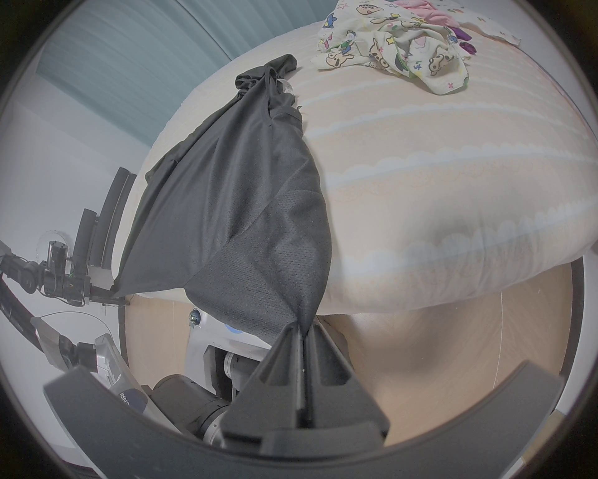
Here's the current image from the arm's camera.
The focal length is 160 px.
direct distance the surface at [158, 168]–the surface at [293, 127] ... 18.6in
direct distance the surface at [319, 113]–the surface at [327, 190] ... 4.8in
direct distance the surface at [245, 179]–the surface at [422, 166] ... 6.8in
